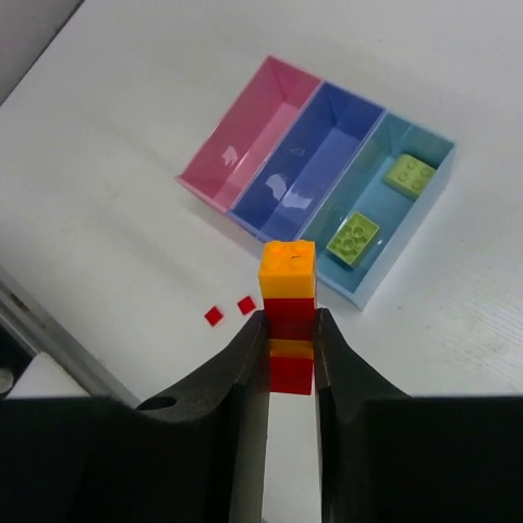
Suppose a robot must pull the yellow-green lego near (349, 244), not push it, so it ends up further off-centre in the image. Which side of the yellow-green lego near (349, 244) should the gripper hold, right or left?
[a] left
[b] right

b

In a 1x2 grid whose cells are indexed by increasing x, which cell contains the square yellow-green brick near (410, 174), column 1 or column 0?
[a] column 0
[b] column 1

b

